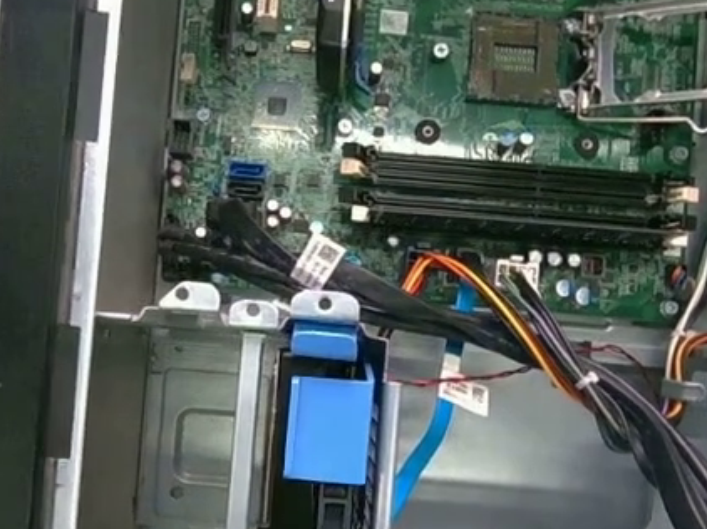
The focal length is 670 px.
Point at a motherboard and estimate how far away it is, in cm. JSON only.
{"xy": [384, 81], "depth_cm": 31.1}
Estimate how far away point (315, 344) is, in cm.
16.5
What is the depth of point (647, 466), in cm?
23.9
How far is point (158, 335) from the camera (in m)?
0.32
